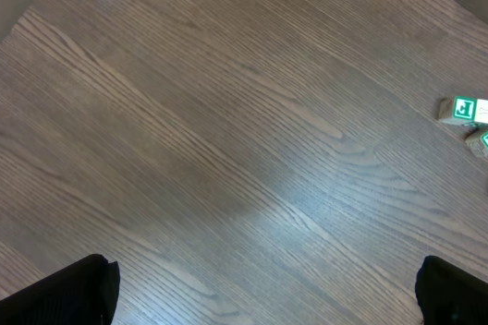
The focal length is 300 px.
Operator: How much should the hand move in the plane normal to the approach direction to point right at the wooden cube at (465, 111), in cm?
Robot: Right 27.7 centimetres, then down 3.5 centimetres.
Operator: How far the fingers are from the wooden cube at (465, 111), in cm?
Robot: 42.3 centimetres.
